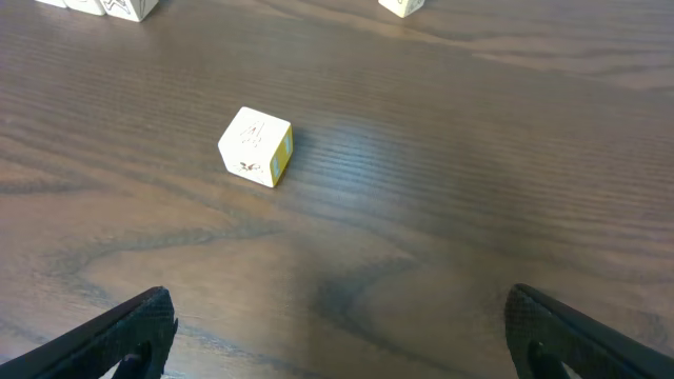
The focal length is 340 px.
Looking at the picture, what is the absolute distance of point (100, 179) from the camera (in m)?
0.20

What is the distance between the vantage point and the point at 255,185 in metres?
0.20

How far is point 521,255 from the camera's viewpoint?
0.20 m

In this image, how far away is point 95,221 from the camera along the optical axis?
187mm

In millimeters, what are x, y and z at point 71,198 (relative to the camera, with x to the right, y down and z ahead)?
(-150, 6, 193)

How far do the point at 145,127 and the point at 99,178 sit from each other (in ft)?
0.14

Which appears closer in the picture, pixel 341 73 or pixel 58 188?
pixel 58 188

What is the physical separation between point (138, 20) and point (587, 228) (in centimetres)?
34.8

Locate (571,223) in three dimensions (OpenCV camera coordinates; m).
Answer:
(0.146, 0.022, 0.209)

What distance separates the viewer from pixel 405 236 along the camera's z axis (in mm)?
197

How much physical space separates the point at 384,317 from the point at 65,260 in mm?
169

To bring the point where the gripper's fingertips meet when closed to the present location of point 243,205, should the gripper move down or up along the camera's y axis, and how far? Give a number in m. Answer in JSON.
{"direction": "up", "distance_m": 0.024}

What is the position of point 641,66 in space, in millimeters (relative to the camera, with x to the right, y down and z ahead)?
(257, -101, 282)

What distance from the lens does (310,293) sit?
178mm

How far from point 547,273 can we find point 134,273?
225 millimetres

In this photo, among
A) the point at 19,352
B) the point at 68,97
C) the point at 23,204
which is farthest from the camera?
the point at 68,97

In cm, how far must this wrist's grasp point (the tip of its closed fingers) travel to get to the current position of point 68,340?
5.9

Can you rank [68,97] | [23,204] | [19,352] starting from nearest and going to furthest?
[19,352]
[23,204]
[68,97]

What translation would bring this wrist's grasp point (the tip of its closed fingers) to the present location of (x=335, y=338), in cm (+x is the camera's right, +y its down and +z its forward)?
(0.1, 4.0, 7.4)

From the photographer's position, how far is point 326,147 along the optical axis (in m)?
0.22

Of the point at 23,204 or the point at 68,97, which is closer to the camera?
the point at 23,204

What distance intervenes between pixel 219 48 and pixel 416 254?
20.5 cm

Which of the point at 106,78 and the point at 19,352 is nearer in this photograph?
the point at 19,352

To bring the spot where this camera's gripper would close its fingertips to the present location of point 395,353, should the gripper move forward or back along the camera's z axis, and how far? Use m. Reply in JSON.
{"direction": "forward", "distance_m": 0.073}

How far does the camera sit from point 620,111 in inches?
10.12

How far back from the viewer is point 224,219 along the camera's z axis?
0.19 meters
